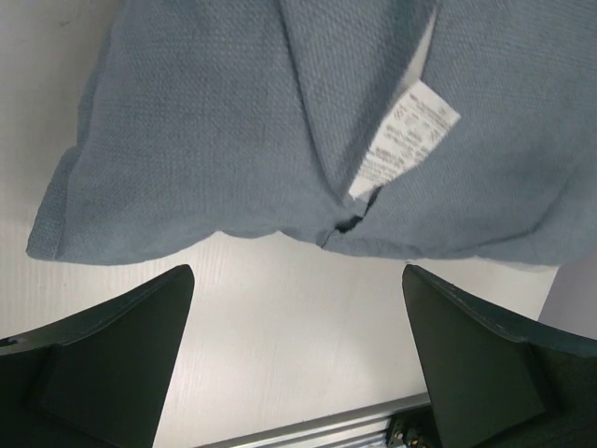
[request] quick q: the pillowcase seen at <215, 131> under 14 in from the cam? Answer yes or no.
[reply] yes
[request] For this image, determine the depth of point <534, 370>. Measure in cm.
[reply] 6.6 cm
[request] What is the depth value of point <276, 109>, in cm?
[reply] 19.0 cm
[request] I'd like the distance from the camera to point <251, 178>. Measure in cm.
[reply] 21.4 cm
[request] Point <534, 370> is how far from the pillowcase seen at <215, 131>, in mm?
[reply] 175 mm
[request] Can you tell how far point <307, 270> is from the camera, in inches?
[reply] 17.1 in
